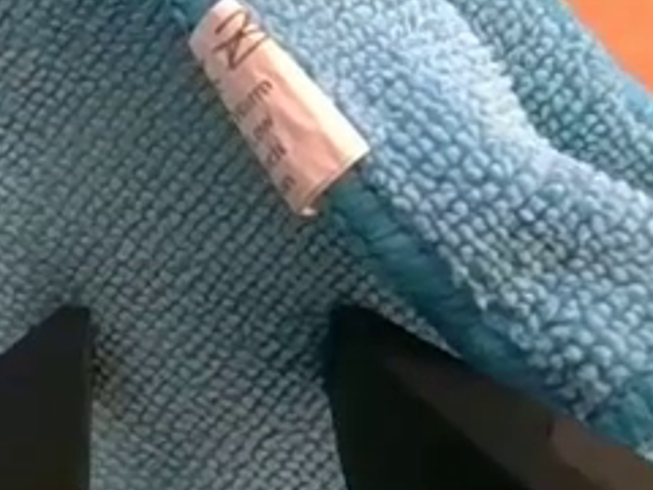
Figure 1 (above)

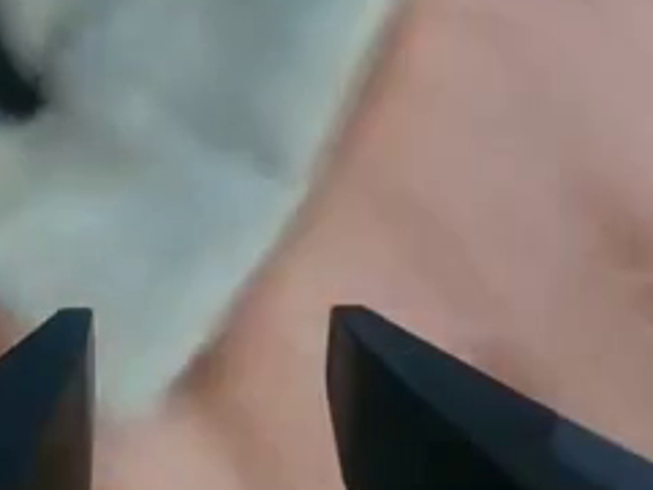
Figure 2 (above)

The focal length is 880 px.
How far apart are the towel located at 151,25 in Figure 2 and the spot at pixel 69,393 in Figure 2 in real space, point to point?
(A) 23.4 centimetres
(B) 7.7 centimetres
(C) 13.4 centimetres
A
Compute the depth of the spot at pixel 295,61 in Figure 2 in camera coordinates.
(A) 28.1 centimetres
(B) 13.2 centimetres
A
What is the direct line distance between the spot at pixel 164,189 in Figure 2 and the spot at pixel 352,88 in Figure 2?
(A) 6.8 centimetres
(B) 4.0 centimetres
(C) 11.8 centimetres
A
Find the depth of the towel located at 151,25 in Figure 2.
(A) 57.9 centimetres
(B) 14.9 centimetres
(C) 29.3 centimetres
C
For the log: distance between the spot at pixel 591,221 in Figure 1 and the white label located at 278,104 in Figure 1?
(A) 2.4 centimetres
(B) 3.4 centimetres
B
